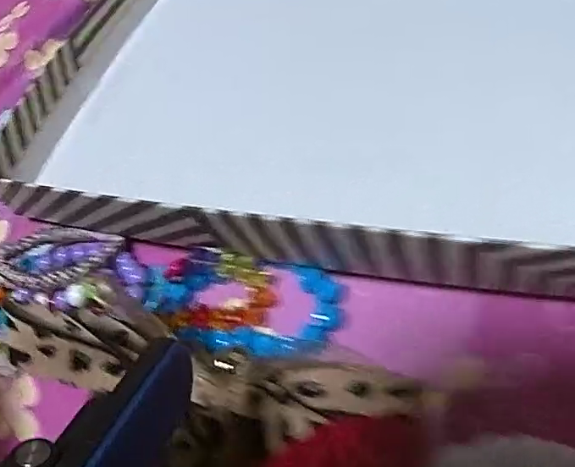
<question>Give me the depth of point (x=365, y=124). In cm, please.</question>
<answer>Approx. 22.3 cm.</answer>
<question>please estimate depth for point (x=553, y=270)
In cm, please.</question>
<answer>Approx. 13.8 cm.</answer>
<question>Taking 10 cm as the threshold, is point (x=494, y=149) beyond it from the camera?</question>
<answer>Yes.</answer>
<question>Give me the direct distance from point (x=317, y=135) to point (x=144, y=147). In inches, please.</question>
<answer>Approx. 3.7 in.</answer>
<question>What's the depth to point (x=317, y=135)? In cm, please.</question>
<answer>Approx. 22.9 cm.</answer>
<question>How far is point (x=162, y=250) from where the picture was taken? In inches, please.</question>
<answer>Approx. 9.0 in.</answer>
